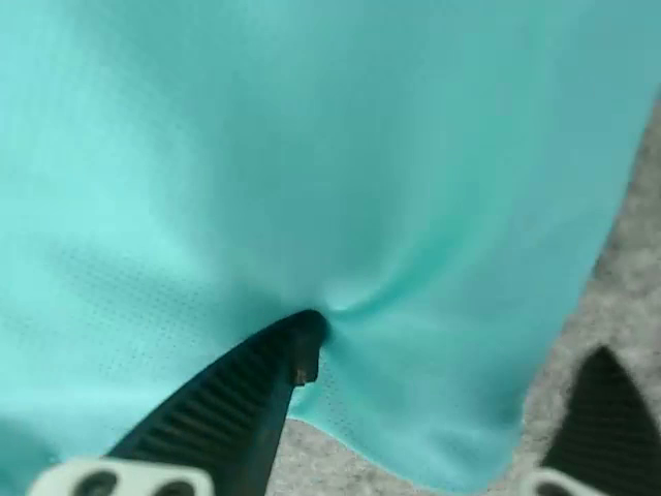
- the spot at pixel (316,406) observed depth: 14 cm
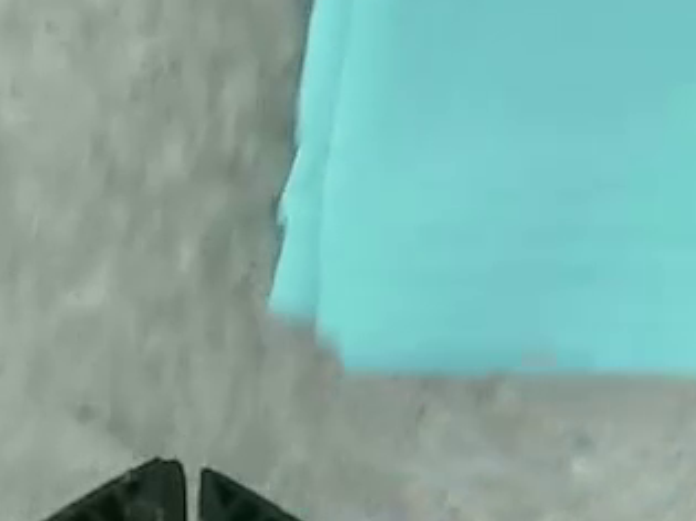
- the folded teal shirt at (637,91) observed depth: 19 cm
